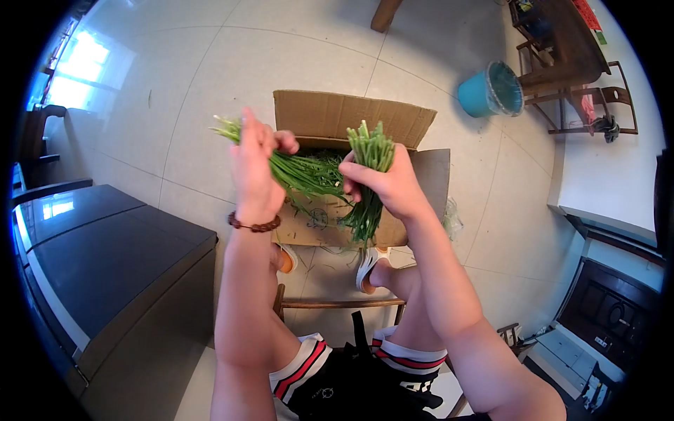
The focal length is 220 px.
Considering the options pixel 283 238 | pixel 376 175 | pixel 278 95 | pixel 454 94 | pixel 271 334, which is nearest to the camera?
pixel 376 175

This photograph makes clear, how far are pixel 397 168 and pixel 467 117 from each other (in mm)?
902

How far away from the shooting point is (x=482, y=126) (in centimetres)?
88.3

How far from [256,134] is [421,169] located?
447mm

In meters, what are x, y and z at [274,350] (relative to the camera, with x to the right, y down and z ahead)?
(-0.112, 0.237, 0.283)

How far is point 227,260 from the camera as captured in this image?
23.6 cm

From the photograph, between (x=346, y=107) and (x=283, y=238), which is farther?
(x=283, y=238)

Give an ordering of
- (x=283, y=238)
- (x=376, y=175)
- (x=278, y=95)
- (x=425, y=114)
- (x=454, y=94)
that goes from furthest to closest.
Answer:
(x=454, y=94) > (x=283, y=238) > (x=425, y=114) > (x=278, y=95) > (x=376, y=175)

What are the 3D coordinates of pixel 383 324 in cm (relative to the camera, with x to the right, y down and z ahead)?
(22.5, 65.2, 104.0)

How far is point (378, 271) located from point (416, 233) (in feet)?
1.74

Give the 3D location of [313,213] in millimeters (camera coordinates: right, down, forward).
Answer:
(-72, 19, 542)

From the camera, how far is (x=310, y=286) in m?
0.91

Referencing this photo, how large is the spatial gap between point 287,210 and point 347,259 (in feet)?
1.53

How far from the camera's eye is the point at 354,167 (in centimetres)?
25.5

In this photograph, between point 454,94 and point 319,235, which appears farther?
point 454,94

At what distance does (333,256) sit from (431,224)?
0.68 m

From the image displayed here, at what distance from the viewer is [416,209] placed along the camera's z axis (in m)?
0.26

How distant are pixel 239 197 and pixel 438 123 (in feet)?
3.02

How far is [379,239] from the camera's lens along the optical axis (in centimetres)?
55.3

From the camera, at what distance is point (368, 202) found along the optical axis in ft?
0.97

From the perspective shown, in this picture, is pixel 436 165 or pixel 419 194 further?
pixel 436 165

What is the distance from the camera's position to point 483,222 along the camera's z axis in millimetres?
981

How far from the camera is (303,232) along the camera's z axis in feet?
1.79
